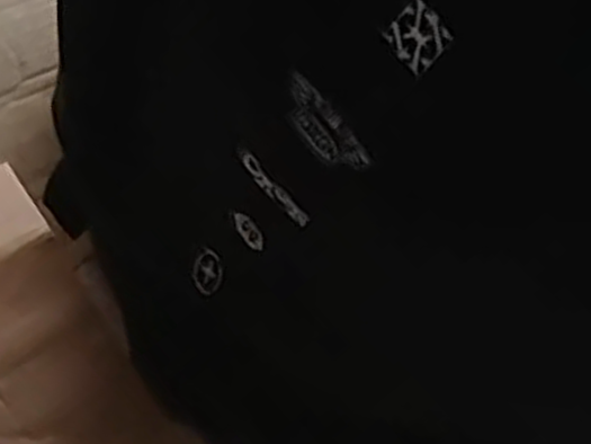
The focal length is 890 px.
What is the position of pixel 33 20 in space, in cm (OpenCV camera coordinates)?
(-17.4, -13.3, 56.7)

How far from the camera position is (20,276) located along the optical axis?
0.453 metres

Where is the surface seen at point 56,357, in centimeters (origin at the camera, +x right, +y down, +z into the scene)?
(-12.5, 7.1, 44.8)

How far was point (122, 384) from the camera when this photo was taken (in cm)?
46.1

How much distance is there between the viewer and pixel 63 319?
45.4cm

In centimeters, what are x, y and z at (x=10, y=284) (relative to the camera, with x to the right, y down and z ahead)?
(-15.1, 3.3, 45.1)

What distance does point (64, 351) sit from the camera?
0.451 meters

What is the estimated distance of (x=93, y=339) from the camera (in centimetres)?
46.0

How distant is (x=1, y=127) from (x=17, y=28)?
0.073 m

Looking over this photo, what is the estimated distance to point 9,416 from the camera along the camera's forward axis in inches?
16.97

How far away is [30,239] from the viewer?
45.9 cm

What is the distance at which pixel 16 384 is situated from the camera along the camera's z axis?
43.7 cm

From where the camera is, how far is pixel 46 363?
0.446m
